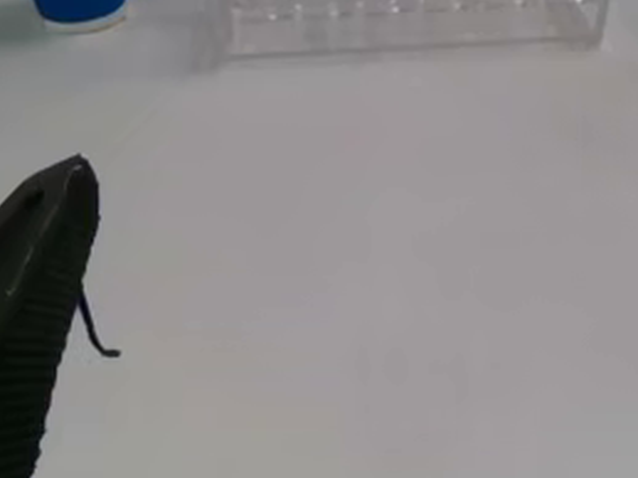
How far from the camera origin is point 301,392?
30.1cm

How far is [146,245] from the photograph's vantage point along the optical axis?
36.5 cm

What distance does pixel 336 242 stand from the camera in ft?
1.177

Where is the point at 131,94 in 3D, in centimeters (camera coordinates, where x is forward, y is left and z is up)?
(46.1, 10.8, 8.4)

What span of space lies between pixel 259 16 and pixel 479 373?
0.267 metres

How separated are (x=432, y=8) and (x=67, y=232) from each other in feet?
1.315

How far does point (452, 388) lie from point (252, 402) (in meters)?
0.074

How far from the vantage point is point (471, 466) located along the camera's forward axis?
0.275 m

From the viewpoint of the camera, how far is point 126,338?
1.062 feet

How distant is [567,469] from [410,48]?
28.8cm

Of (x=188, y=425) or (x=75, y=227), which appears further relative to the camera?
(x=188, y=425)

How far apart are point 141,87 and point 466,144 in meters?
0.193

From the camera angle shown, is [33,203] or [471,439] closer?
[33,203]

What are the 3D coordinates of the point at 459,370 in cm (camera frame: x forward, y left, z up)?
(30.4, -5.4, -5.0)

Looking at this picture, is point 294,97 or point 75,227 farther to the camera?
point 294,97

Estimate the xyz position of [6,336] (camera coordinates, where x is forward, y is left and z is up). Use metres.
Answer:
(0.087, 0.034, -0.011)

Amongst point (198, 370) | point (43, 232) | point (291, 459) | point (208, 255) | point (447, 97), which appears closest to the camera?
point (43, 232)

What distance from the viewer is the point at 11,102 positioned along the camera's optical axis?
18.12 inches

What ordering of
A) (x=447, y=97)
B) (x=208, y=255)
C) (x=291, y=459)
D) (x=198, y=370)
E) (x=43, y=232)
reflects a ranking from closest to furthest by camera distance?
1. (x=43, y=232)
2. (x=291, y=459)
3. (x=198, y=370)
4. (x=208, y=255)
5. (x=447, y=97)

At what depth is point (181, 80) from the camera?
1.543 ft

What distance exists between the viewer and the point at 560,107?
1.408 ft

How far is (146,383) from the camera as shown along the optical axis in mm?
307

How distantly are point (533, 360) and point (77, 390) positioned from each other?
17.5 cm
